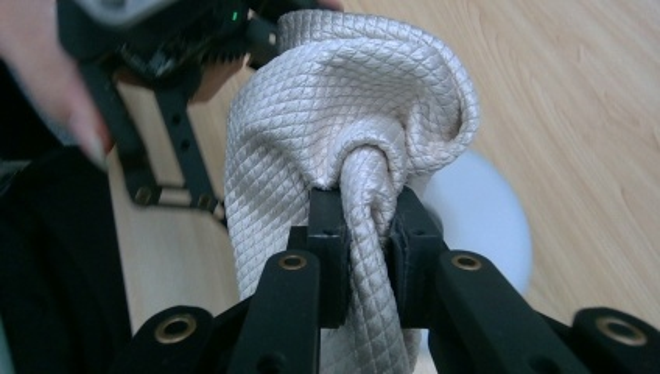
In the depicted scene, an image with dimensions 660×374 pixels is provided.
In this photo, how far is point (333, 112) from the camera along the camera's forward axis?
3.58 inches

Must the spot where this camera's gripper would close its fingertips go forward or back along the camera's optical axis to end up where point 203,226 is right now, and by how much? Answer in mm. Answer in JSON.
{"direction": "forward", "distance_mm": 134}

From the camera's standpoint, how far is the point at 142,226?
0.247 m

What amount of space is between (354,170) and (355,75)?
24 millimetres

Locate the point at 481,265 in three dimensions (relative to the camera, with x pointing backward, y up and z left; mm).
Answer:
(-70, -16, -32)

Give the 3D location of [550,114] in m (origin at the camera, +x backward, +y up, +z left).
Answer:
(-0.280, 0.061, -0.185)

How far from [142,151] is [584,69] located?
35.5 centimetres

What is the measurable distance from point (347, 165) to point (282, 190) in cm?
2.2

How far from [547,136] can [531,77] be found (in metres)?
0.060

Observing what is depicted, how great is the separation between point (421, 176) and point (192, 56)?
0.097 metres

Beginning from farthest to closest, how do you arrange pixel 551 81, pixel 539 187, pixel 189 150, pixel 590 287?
pixel 551 81, pixel 539 187, pixel 590 287, pixel 189 150

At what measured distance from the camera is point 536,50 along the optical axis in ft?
1.005

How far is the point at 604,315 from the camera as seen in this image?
0.057 metres

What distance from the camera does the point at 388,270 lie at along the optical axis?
0.085 meters

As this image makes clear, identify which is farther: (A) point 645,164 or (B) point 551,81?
(B) point 551,81

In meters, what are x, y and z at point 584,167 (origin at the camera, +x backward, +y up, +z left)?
(-0.260, 0.016, -0.199)

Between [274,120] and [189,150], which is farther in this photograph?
[189,150]

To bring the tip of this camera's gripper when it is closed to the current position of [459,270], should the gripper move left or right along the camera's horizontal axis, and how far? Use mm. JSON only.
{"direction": "right", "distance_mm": 17}

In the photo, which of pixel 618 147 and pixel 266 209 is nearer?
pixel 266 209

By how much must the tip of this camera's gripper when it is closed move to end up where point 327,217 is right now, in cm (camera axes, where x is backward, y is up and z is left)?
(3.0, 0.1, 0.9)

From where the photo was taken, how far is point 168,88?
0.127 metres

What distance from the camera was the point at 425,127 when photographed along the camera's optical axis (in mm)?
94

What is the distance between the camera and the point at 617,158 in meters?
0.263

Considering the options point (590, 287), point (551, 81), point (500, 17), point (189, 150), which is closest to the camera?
point (189, 150)

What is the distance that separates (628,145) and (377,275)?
300mm

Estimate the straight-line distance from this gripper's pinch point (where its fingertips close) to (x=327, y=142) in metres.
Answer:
0.030

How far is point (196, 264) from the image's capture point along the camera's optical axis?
23.5 centimetres
